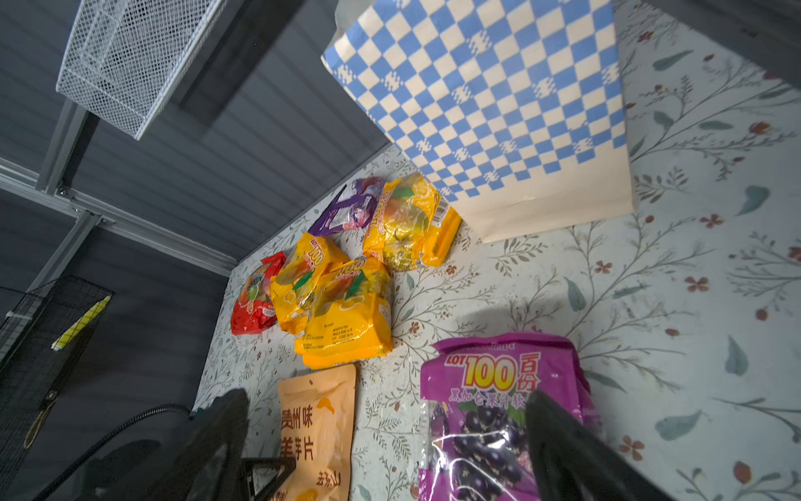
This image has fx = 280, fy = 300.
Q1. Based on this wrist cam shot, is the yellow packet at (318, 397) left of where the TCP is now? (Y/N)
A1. Y

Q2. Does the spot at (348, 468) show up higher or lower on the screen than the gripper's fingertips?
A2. lower

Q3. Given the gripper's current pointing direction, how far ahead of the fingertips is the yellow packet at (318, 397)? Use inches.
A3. about 8.6 inches

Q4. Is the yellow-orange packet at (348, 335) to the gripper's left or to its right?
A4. left

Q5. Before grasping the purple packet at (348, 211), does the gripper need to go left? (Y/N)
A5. Y

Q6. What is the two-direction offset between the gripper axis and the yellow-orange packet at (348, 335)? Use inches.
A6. left by 1.7 inches; down by 6.8 inches

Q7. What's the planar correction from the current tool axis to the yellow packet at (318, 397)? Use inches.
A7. left by 3.8 inches; down by 11.6 inches

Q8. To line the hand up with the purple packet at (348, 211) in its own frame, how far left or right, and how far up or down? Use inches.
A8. left by 2.5 inches; down by 3.7 inches

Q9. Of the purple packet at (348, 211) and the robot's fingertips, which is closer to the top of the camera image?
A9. the purple packet at (348, 211)

